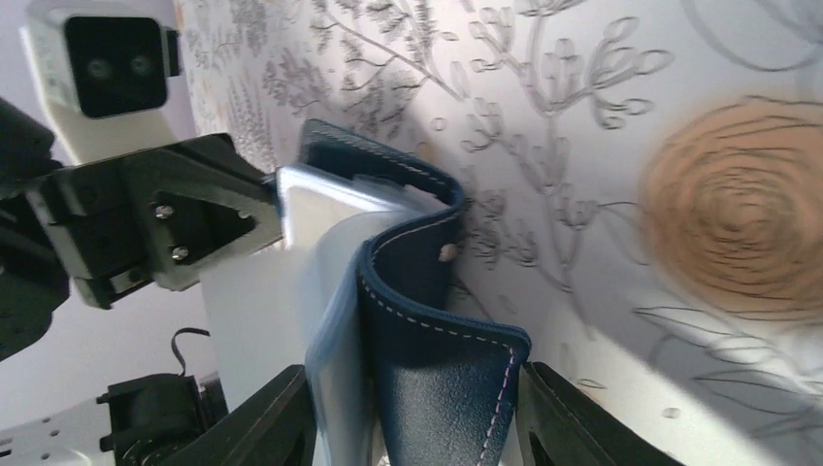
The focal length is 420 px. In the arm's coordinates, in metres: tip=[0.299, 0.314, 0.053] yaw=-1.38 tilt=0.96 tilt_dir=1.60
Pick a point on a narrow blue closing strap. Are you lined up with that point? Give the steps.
Narrow blue closing strap: at (446, 358)
Going straight down, the gripper lands at: (427, 382)
Error right in the image ≈ 0.002 m
Error up in the image ≈ 0.007 m
Image right, in the arm's axes = (cos(yaw), sin(yaw)) = (cos(-1.38), sin(-1.38)) = (0.190, -0.982)
Image up, in the arm's axes = (-sin(yaw), cos(yaw)) = (0.982, 0.190)
Move = error right · image right + error up · image up = 0.002 · (0.190, -0.982) + 0.007 · (0.982, 0.190) = (0.007, -0.001) m
Goal = tip + move = (0.299, 0.314) + (0.007, -0.001) = (0.306, 0.313) m
Distance to move = √(0.007² + (-0.001)²) = 0.007 m
Lined up (within 0.02 m)? 0.007 < 0.02, so yes
